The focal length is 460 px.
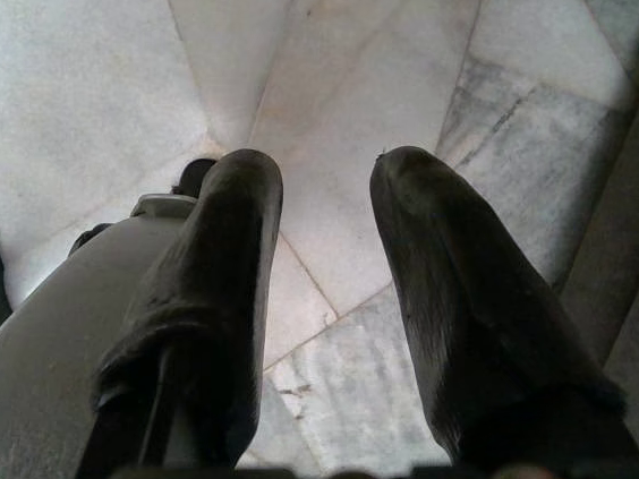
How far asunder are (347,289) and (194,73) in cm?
35.4

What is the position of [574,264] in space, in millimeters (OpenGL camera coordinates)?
(336, -32, -596)

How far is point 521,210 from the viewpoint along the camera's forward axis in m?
0.66

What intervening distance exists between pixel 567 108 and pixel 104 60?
0.62 m

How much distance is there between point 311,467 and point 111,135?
55.6 cm

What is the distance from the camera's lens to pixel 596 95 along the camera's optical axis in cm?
63.8

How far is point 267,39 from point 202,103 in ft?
0.38

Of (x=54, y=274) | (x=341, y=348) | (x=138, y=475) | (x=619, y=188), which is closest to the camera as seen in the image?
(x=138, y=475)

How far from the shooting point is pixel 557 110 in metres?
0.64

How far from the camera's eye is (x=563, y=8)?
1.990 feet

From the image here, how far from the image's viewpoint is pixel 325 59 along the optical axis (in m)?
0.58

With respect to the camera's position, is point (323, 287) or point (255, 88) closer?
point (255, 88)

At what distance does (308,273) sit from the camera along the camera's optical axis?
0.64m

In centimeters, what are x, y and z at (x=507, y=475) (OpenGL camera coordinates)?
(2.2, -2.8, -5.5)

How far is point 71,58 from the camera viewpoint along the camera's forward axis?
1.781 feet

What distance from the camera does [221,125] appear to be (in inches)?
22.83

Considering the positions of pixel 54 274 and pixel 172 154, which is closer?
pixel 54 274

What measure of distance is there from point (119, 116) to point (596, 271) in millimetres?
620

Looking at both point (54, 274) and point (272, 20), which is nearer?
point (54, 274)

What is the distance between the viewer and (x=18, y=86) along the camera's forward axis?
1.781 feet

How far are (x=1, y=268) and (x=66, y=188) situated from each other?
133mm

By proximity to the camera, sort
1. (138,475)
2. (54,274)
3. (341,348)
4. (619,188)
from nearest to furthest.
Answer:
(138,475) → (54,274) → (619,188) → (341,348)

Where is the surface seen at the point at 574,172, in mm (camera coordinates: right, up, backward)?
(373, 98, -659)
